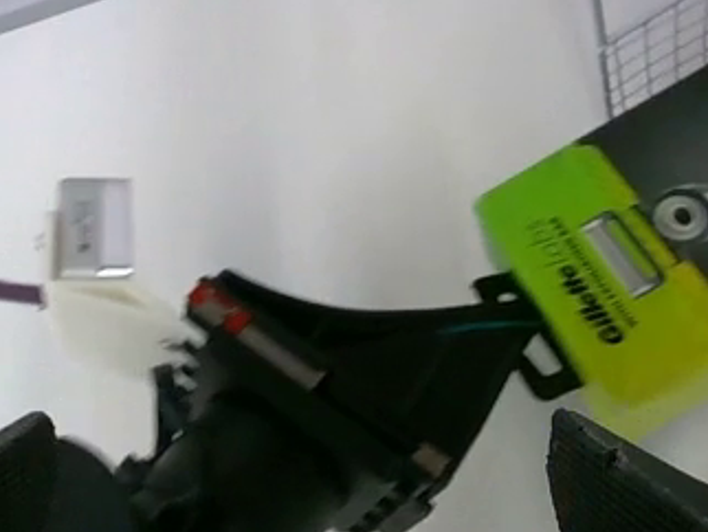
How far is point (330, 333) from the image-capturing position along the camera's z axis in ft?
0.94

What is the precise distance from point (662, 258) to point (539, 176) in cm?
5.4

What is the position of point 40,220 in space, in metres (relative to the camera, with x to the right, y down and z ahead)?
(-0.199, -0.028, 0.537)

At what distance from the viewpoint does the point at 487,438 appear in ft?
1.27

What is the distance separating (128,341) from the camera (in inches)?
10.98

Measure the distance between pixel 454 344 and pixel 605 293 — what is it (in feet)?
0.18

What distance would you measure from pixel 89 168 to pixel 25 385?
14.3 centimetres

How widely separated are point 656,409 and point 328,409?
12.2cm

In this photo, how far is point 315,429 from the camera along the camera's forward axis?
9.84 inches

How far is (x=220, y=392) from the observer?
263mm

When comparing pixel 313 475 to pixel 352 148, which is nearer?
pixel 313 475

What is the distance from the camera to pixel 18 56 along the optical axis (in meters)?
0.60

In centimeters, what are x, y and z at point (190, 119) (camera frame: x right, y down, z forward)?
(-10.0, -8.8, 52.3)

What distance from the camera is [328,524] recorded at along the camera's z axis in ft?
0.87

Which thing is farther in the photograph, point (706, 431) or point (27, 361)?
point (27, 361)

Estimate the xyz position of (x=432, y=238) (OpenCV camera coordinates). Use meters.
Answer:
(0.039, -0.013, 0.434)

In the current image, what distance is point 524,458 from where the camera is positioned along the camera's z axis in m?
0.38

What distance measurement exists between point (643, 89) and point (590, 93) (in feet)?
0.08

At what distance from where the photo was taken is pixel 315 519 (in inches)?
10.10

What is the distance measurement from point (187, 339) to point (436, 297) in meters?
0.18

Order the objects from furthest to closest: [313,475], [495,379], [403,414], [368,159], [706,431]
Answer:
1. [368,159]
2. [706,431]
3. [495,379]
4. [403,414]
5. [313,475]

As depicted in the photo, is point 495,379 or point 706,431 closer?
point 495,379

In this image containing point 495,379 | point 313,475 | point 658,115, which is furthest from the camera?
point 658,115
